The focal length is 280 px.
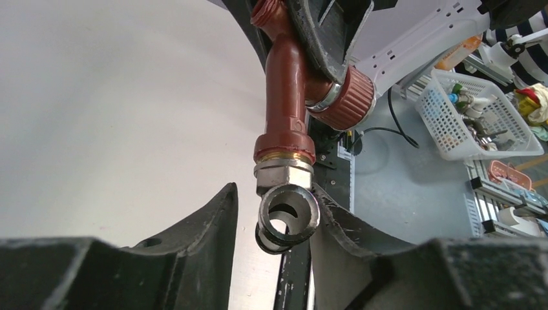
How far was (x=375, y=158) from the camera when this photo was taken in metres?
0.64

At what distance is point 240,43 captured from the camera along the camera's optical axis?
2.127 ft

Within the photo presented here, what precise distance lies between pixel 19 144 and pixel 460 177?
92.1 cm

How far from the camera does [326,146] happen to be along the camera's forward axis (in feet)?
1.90

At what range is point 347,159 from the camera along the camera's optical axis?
59.9cm

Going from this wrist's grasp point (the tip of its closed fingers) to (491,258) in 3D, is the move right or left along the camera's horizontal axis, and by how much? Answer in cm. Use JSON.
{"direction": "right", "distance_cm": 2.7}

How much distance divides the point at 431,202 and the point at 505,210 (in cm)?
25.4

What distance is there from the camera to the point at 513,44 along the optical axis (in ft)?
3.81

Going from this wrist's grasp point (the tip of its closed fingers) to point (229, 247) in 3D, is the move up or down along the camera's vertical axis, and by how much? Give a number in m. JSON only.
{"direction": "down", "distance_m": 0.022}

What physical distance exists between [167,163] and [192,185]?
54mm

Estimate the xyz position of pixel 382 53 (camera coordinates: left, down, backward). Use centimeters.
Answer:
(-17.8, -17.0, -45.7)

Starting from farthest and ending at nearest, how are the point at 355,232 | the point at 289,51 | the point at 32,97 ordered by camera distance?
the point at 32,97 → the point at 289,51 → the point at 355,232

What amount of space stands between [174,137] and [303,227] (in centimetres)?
41.0

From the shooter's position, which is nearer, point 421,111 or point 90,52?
point 90,52

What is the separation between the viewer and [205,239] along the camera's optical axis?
0.259 ft

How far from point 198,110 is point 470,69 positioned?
3.945ft

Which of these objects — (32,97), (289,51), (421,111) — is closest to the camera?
(289,51)

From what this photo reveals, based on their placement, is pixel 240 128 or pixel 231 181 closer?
pixel 231 181

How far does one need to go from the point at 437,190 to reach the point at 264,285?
50.3cm

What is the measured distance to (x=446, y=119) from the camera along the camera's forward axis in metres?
0.71

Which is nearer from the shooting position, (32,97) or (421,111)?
(32,97)

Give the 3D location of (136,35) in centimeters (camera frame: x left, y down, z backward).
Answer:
(27.2, -23.6, -54.0)

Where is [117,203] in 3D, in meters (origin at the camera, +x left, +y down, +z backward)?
(0.220, 0.066, -0.386)

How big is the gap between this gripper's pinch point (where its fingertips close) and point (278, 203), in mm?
44

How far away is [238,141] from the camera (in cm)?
51.7

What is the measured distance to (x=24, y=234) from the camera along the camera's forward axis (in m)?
0.33

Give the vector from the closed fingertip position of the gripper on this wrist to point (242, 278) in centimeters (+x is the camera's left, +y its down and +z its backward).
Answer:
(4.6, 16.0, -25.4)
